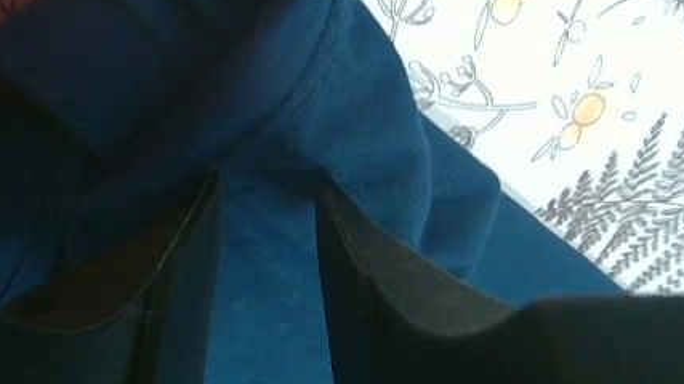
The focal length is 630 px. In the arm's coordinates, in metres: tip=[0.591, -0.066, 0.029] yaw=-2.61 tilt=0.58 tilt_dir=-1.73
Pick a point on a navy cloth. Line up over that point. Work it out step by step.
Navy cloth: pixel (204, 42)
Going straight down, the gripper lands at: (261, 187)
Offset right in the image ~ -0.013 m
Offset up in the image ~ 0.038 m
Image right, in the arm's axes = (cos(yaw), sin(yaw)) = (cos(-2.61), sin(-2.61)) = (-0.862, -0.507)
Image up, in the arm's axes = (-sin(yaw), cos(yaw)) = (0.507, -0.862)
Move = offset right * image right + offset up * image up = -0.013 * (-0.862, -0.507) + 0.038 * (0.507, -0.862) = (0.030, -0.026) m
Target = tip + move = (0.591, -0.066) + (0.030, -0.026) = (0.621, -0.092) m
Distance to move = sqrt(0.030**2 + (-0.026)**2) = 0.040 m
Lined up to begin with (within 0.02 m)? 0.040 >= 0.02, so no
